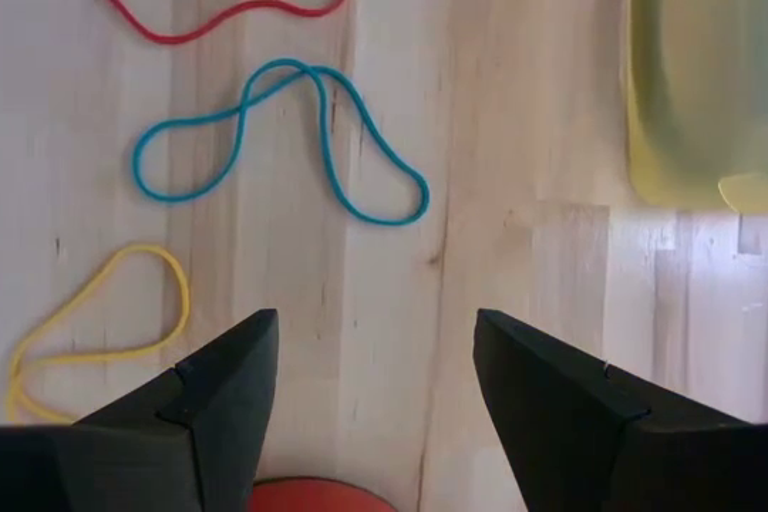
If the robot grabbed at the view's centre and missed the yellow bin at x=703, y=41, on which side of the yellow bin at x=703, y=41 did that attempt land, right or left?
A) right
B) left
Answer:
B) left
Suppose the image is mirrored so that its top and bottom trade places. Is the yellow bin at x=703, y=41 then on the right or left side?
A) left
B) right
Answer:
B) right
